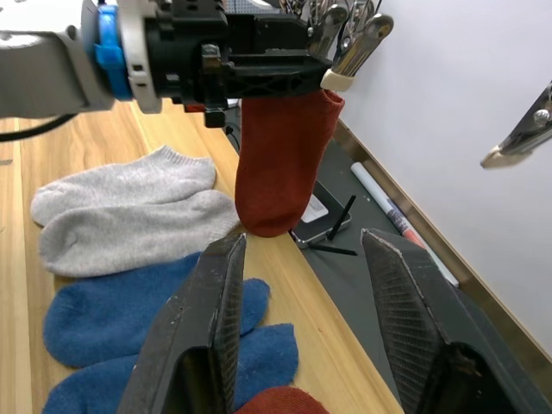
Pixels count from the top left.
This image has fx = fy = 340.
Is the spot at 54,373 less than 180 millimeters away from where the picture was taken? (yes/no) No
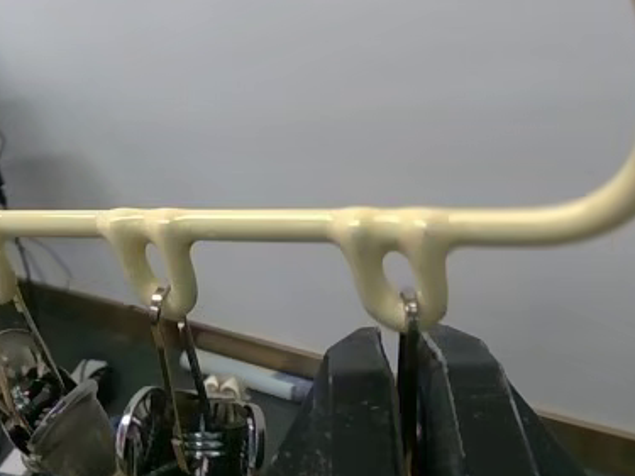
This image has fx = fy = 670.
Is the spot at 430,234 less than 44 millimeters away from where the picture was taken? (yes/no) No
